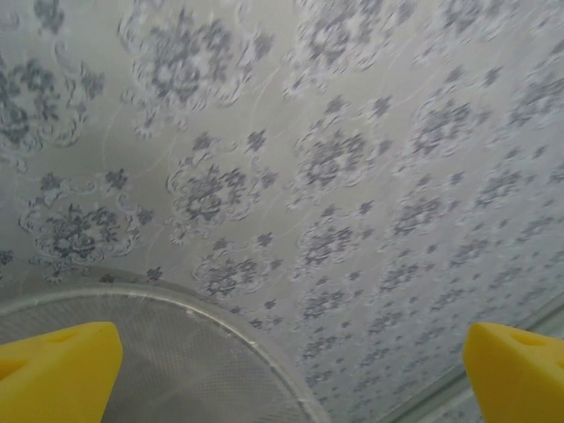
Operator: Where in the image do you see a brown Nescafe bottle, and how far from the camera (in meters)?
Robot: This photo doesn't show any brown Nescafe bottle.
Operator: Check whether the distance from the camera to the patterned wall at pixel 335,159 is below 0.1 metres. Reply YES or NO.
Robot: NO
